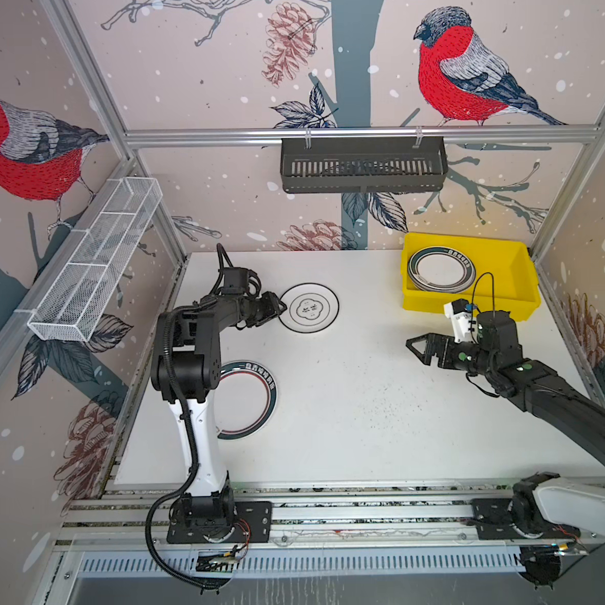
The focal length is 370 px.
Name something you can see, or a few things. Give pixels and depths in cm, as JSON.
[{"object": "black hanging wire basket", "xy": [321, 166], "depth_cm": 110.4}, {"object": "aluminium rail frame", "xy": [410, 515], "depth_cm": 76.5}, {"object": "white wire mesh shelf", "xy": [70, 309], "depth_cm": 71.2}]
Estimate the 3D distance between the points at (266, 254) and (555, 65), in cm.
94.7
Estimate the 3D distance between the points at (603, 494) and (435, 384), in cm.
44.0
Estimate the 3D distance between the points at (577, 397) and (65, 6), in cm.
117.4
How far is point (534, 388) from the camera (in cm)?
58.5
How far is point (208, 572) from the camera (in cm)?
71.8
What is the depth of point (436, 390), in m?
0.94
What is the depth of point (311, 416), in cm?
89.8
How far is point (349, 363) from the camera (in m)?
0.98
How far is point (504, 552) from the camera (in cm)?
71.1
